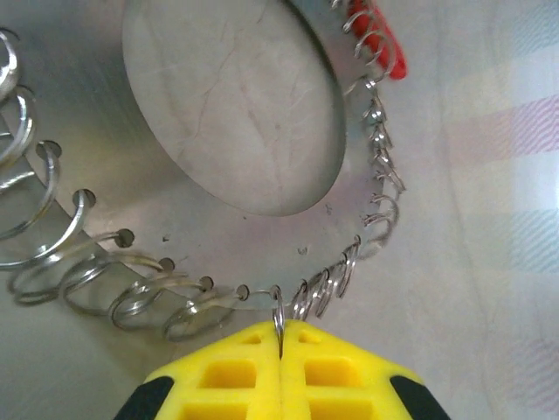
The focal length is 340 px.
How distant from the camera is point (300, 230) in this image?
0.124 meters

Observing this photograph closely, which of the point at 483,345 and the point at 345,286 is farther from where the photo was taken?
the point at 483,345

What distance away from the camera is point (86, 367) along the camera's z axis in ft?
0.262

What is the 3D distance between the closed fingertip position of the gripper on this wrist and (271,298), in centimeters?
2.2

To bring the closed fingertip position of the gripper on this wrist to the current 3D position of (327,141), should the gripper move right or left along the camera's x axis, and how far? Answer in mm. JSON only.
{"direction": "right", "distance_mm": 20}

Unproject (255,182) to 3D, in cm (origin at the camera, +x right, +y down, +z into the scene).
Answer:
(-0.7, -1.0, 11.6)

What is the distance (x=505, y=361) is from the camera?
249 millimetres

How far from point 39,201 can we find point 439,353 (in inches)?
7.84

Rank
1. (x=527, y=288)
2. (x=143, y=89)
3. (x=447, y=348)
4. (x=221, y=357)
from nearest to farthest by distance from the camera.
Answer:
(x=221, y=357)
(x=143, y=89)
(x=447, y=348)
(x=527, y=288)

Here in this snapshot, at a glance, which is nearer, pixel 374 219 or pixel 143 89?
pixel 143 89

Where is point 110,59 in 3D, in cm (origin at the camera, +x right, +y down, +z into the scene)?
(-4.2, -3.9, 8.8)

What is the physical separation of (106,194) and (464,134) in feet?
0.765

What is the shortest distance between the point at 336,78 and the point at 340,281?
0.086m

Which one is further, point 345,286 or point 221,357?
point 345,286

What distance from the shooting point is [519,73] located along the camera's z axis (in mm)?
334

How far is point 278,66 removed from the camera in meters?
0.127

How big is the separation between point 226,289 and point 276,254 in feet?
0.071

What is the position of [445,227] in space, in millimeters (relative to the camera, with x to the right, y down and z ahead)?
(102, 10, 204)

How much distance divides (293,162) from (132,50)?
64mm

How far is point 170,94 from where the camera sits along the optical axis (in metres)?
0.099

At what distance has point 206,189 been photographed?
104mm

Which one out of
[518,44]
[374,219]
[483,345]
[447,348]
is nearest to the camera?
[374,219]

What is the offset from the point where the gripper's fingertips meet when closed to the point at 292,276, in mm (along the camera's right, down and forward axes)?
(4, -13, 27)

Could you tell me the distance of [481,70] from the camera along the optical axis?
266 millimetres

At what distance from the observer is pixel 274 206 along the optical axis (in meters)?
0.121

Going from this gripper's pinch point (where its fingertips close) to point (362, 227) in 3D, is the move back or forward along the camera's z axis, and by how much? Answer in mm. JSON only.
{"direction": "forward", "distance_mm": 55}

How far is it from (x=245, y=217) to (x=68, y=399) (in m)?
0.064
